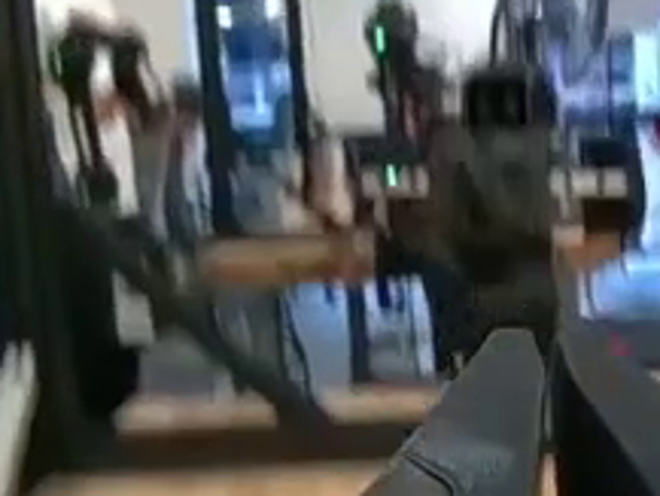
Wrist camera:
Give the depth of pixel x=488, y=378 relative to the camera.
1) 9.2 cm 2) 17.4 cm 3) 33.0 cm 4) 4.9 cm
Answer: 1
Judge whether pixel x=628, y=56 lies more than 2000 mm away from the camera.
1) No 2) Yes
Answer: 2
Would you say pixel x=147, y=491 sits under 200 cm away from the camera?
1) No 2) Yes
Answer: 2
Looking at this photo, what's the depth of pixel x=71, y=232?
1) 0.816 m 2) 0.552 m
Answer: 1
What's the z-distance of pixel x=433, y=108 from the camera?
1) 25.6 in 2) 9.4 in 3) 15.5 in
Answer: 1
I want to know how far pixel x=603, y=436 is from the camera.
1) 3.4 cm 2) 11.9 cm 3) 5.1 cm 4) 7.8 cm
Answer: 4
